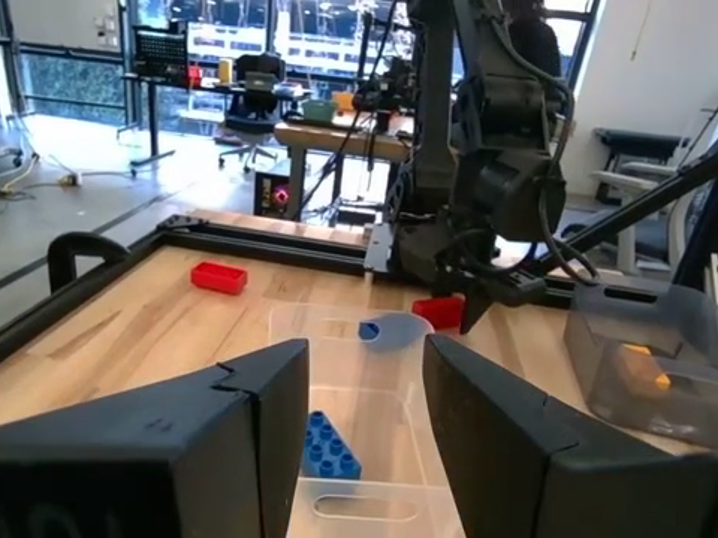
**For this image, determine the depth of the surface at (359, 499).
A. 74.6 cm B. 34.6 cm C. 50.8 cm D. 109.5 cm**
B.

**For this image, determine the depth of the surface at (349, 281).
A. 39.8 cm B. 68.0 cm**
B.

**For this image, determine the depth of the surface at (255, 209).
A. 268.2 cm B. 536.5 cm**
A.

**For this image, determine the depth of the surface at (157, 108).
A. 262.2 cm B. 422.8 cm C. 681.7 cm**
B.

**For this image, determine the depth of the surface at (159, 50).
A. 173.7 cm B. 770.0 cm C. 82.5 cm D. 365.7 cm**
D.

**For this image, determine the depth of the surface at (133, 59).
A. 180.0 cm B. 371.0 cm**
B.

